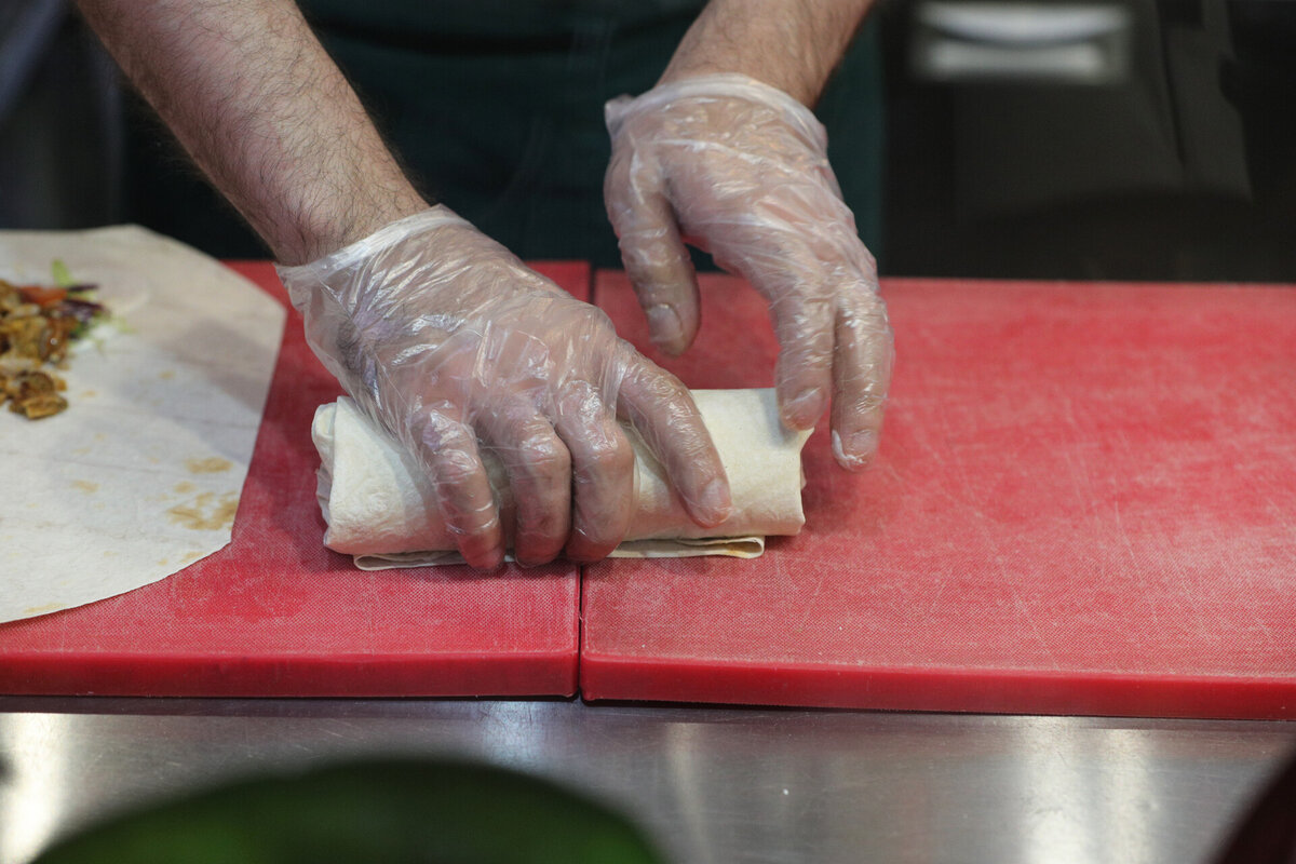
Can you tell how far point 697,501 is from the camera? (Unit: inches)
about 24.8 inches
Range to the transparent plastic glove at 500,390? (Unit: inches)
about 24.5 inches
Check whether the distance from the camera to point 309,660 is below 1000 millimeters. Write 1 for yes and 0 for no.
1
